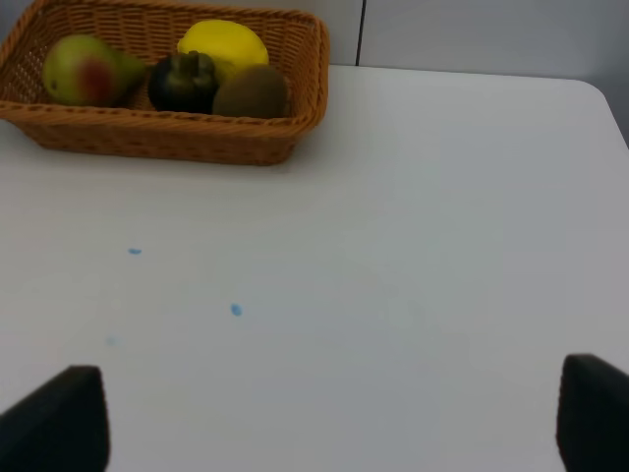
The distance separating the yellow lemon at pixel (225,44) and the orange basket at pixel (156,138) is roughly thirteen centimetres.
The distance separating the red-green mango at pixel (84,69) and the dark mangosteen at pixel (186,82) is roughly nine centimetres.
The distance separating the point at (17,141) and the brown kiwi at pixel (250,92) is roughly twenty-five centimetres.
